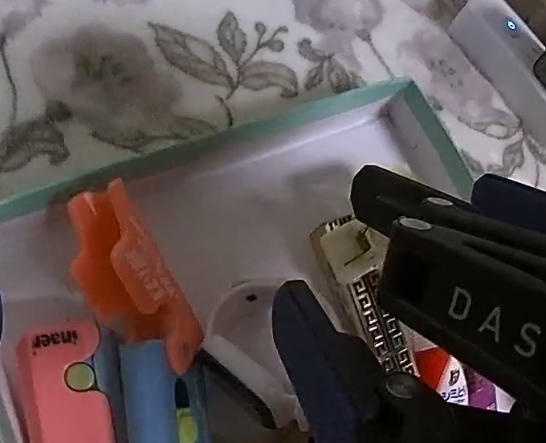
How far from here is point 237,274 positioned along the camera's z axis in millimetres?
211

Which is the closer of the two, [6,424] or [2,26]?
[6,424]

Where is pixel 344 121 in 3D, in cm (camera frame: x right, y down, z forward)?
(3.8, -5.0, 25.1)

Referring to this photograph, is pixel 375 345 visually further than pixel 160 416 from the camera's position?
Yes

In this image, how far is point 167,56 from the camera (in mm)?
240

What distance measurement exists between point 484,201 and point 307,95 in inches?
4.45

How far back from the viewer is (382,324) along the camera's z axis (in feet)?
0.674

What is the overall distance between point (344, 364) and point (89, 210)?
0.356 ft

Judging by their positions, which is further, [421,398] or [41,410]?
[41,410]

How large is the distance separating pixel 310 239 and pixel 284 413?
0.088m

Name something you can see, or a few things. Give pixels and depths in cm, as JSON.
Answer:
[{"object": "shallow teal-rimmed box", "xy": [177, 152], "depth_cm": 19.5}, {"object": "pink case", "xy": [64, 413], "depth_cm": 15.2}]

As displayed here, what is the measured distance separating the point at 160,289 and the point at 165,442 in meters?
0.054

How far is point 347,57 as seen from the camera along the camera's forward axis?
0.278 meters

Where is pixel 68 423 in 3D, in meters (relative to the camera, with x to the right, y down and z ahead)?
(-0.066, 0.073, 0.152)

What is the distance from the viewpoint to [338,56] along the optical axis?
27.6 cm

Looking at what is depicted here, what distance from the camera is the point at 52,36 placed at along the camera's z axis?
22.3 centimetres

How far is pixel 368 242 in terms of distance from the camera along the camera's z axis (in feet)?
0.675

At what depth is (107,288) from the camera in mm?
158
